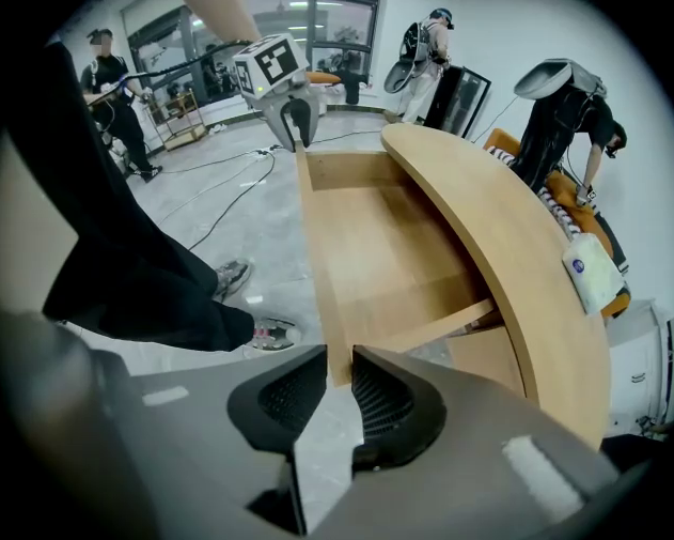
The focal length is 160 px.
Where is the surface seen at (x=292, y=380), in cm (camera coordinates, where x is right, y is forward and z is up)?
(-2.3, 7.0, -5.5)

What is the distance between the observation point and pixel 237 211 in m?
0.746

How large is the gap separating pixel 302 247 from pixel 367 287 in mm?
502

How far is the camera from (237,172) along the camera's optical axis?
929mm

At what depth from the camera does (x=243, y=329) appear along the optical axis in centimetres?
39.2

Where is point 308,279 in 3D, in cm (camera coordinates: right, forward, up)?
(-10.7, 59.1, -3.6)

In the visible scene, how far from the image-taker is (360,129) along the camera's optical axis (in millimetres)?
1423

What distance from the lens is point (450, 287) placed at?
19.6 cm

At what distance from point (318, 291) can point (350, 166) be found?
0.929ft

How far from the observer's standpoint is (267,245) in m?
0.653

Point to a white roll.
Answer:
(590, 273)

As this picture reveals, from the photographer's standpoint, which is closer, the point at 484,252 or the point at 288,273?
the point at 484,252

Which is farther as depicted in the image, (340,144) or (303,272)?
(340,144)

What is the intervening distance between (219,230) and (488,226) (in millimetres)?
950

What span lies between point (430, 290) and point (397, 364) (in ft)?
0.490

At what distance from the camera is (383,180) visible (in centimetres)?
31.5

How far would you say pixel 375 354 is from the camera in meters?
0.094

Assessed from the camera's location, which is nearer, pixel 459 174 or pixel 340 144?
pixel 459 174
